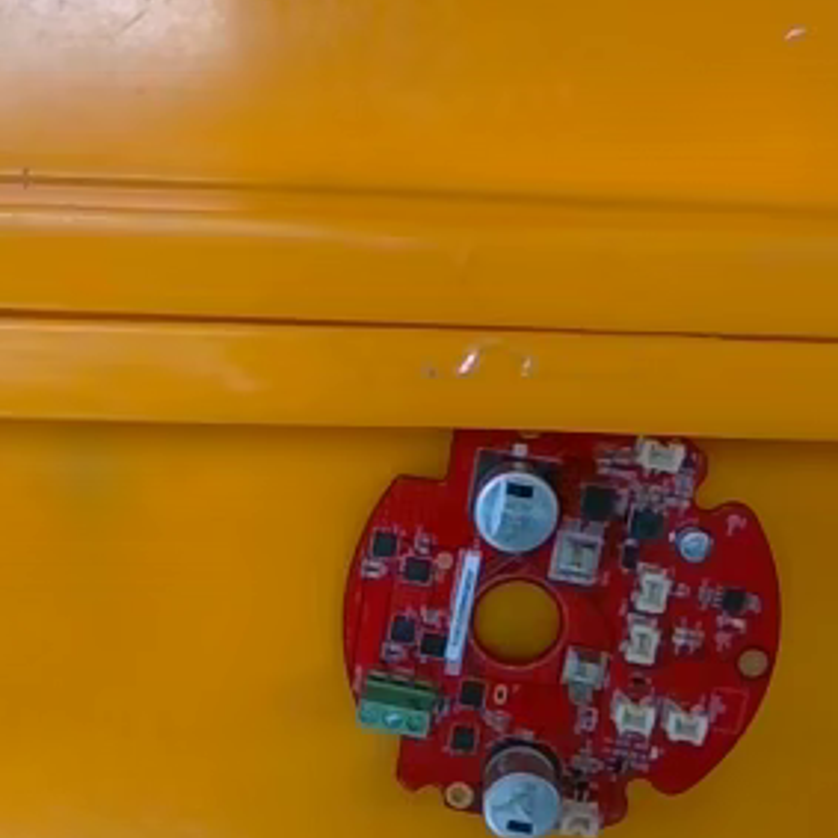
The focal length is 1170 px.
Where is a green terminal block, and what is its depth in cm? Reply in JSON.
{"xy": [389, 706], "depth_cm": 24.4}
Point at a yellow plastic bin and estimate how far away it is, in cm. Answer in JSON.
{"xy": [45, 223], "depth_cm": 16.9}
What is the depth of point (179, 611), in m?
0.25
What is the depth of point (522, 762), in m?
0.25
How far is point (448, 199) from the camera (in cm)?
23.0
